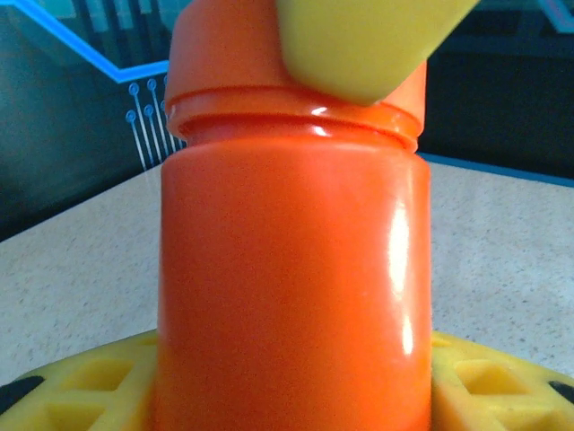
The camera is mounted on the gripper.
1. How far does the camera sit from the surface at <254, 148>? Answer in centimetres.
around 5 centimetres
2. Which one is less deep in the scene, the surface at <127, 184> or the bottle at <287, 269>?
the bottle at <287, 269>
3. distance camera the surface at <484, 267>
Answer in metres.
around 0.37 metres
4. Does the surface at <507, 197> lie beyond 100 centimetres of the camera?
no
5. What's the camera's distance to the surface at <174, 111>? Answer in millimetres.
around 61 millimetres
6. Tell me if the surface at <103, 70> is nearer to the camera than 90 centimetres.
yes
